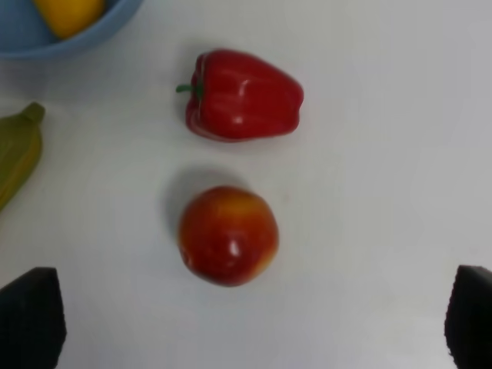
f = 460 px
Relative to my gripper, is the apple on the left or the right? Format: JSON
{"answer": "left"}
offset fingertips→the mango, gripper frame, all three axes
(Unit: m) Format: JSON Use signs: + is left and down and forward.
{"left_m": 0.134, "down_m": -0.060, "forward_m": 0.270}
